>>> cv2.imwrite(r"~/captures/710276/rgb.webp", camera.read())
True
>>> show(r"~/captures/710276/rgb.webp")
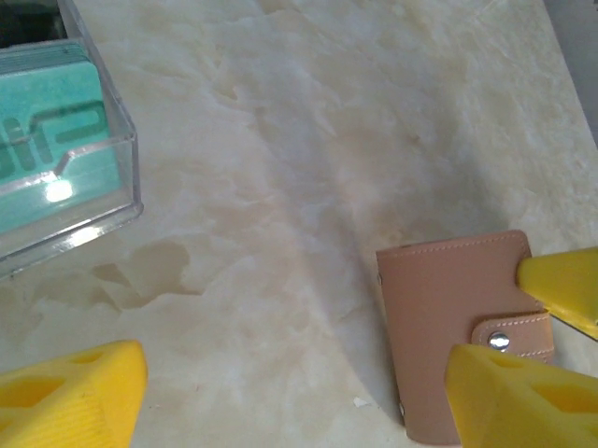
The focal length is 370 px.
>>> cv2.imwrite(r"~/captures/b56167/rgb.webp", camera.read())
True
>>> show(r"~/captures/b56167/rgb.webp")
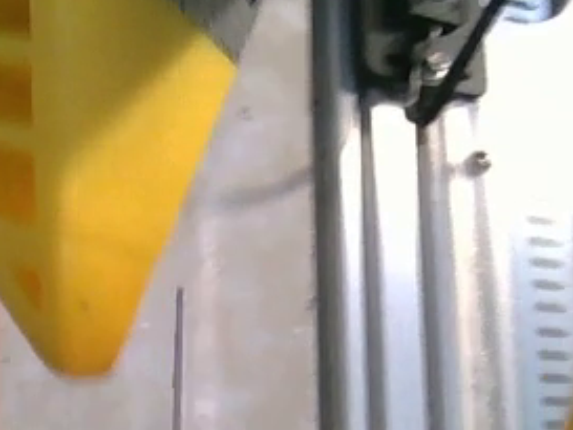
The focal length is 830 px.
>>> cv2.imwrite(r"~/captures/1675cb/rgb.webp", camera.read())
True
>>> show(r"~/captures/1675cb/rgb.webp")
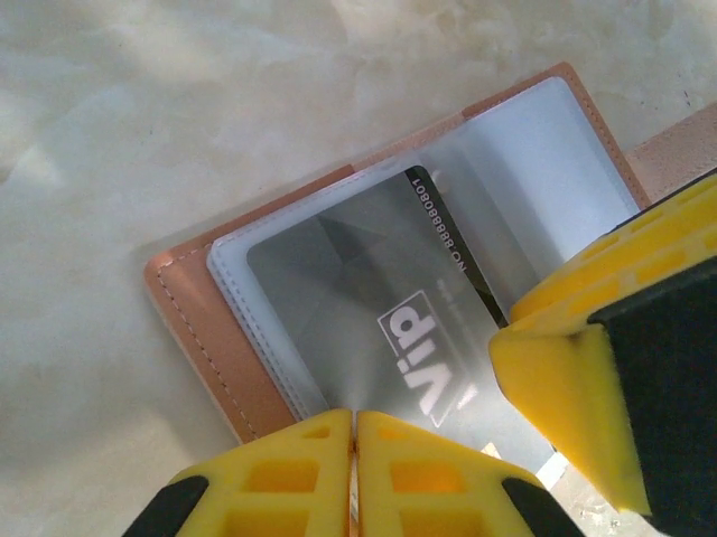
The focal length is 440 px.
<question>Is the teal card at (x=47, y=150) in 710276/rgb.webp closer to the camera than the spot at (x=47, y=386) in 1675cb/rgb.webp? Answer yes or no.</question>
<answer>no</answer>
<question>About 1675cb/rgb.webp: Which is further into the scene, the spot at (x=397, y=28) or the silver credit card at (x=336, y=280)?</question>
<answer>the spot at (x=397, y=28)</answer>
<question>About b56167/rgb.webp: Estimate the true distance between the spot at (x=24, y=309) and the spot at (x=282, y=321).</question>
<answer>239 mm</answer>
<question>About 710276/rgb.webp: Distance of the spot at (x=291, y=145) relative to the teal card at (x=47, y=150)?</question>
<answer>129 mm</answer>
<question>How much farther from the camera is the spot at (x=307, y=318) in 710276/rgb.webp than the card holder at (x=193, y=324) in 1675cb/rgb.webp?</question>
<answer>101 mm</answer>
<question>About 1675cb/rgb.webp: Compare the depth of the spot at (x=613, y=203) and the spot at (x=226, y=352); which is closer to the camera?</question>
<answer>the spot at (x=226, y=352)</answer>
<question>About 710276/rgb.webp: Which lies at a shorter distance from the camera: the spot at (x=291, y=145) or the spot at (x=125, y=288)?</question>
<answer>the spot at (x=125, y=288)</answer>
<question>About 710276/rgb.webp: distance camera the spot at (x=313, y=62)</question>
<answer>248 mm</answer>
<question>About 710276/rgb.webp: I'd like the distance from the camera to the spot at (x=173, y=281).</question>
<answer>164 mm</answer>
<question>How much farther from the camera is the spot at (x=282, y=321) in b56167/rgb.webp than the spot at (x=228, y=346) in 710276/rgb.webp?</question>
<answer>175 mm</answer>
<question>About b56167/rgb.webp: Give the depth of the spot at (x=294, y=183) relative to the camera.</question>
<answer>368 mm</answer>
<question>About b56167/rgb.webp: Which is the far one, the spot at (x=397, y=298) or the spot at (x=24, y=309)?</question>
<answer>the spot at (x=397, y=298)</answer>
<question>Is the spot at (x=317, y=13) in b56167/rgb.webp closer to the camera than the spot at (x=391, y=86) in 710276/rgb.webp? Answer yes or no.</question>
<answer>no</answer>
